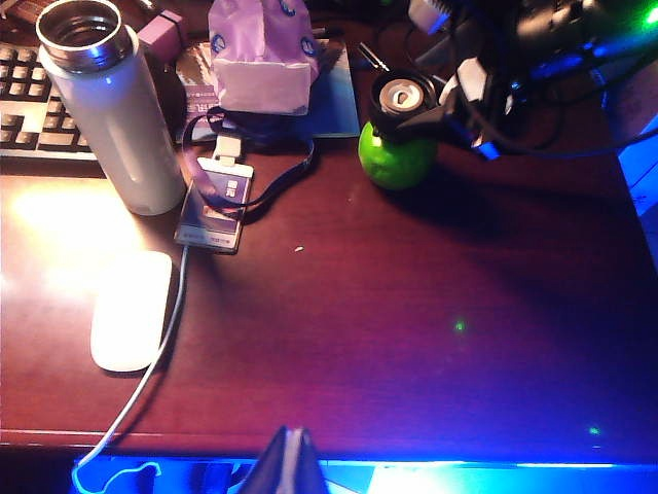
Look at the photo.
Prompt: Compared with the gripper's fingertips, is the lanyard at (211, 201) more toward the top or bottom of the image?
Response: The lanyard at (211, 201) is nearer the top of the image than the gripper's fingertips.

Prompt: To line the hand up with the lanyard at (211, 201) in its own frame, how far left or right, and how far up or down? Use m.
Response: It's 0.124 m left and 0.110 m down.

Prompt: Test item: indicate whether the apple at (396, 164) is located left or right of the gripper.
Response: Right, I think.

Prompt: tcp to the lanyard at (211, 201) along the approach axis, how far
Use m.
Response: Still 0.376 m.

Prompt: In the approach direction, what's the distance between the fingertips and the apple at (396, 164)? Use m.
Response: Approx. 0.382 m.

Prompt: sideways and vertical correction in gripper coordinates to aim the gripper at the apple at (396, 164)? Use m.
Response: Move 0.064 m right and 0.072 m down.

